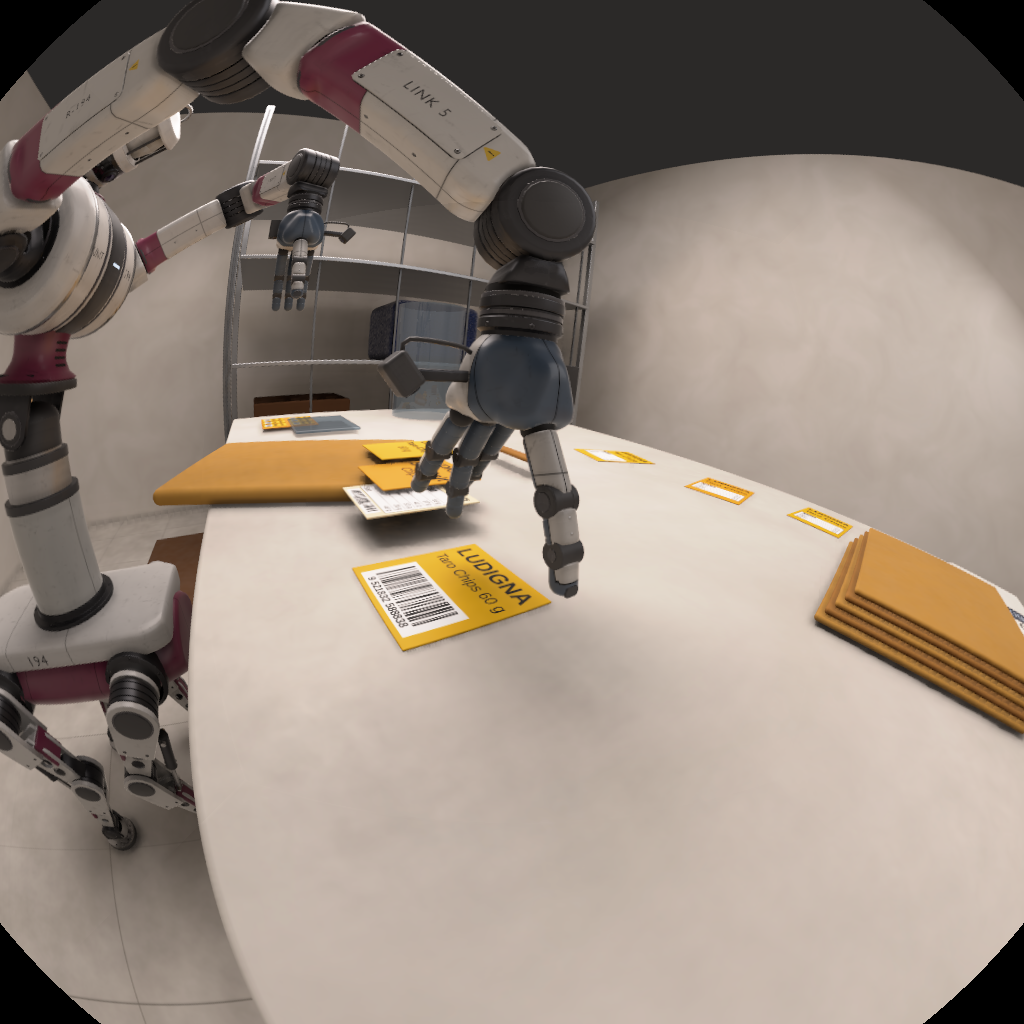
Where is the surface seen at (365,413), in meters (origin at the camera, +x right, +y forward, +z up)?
(-0.536, 1.352, 0.361)

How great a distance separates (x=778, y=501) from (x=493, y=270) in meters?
2.905

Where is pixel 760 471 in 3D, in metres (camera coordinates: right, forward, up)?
(1.556, 2.135, 0.254)

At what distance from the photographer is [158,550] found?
152.6 centimetres

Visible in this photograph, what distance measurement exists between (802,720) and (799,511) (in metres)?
0.700

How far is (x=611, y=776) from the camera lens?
17.8cm

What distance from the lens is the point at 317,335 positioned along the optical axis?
88.37 inches

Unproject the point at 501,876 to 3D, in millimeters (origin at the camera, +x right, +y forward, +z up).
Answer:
(-5, 121, -159)

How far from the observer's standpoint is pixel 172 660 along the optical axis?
465 millimetres

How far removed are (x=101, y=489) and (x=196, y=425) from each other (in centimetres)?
85.6

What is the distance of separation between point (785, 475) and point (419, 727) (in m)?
2.508

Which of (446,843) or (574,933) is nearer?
(574,933)

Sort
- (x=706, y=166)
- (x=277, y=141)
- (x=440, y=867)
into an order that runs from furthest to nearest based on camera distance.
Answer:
(x=706, y=166), (x=277, y=141), (x=440, y=867)

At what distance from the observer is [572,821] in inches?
5.95

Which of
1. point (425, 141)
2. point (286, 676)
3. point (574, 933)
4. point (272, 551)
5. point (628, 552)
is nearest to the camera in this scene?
point (574, 933)

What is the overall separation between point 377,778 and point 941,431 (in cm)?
257.9

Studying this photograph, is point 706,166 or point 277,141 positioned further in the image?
point 706,166

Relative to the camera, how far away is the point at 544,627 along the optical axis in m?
0.308

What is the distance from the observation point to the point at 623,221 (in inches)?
99.82

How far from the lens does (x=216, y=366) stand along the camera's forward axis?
1901 mm

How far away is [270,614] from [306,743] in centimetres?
13.5

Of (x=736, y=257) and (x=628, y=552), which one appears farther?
(x=736, y=257)

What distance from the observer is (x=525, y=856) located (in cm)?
13.2
